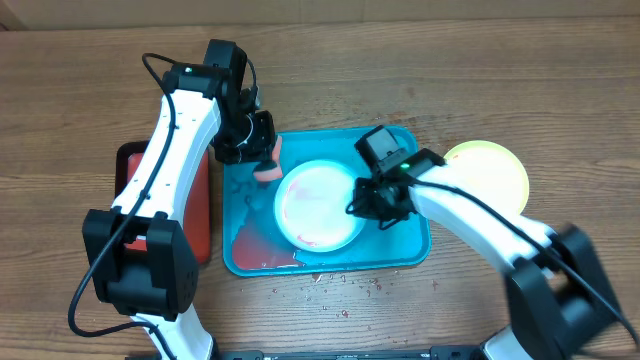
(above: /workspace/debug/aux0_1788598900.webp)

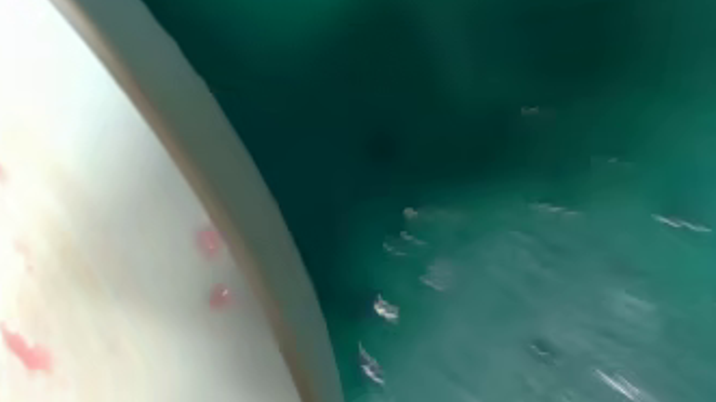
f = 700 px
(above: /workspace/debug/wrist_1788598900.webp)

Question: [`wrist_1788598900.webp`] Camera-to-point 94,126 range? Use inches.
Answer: 3.5

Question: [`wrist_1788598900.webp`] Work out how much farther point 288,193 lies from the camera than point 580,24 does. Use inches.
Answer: 0.9

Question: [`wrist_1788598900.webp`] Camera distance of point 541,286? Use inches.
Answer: 5.0

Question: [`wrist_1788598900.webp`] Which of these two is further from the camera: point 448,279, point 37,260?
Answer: point 448,279

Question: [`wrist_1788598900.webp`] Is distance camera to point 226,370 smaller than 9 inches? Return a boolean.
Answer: True

